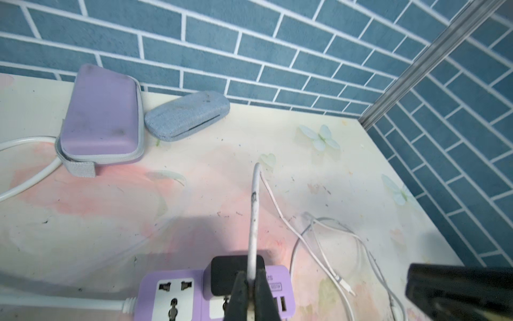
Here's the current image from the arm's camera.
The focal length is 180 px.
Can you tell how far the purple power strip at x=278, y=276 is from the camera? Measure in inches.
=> It's about 8.0 inches away.
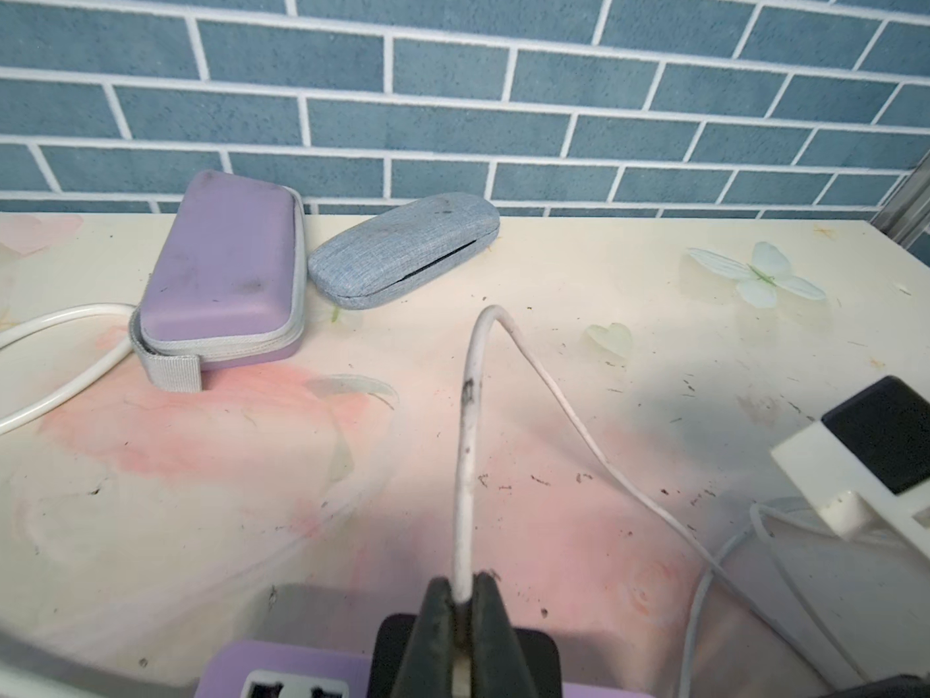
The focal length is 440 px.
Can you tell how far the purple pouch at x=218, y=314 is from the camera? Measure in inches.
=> It's about 9.0 inches away.
